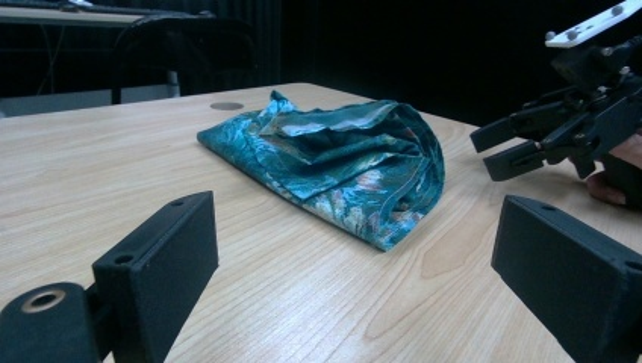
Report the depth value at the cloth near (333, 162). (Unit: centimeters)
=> 27.0
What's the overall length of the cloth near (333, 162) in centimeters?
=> 18.6
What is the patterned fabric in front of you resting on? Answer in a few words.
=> On a light wooden tabletop.
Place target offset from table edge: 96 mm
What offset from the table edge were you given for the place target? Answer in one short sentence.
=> The place target's offset from the table edge is 96 mm.
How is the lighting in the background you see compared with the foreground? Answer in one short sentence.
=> The background is much darker than the foreground.
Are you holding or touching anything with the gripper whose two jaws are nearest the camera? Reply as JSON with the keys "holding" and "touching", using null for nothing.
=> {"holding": null, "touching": null}
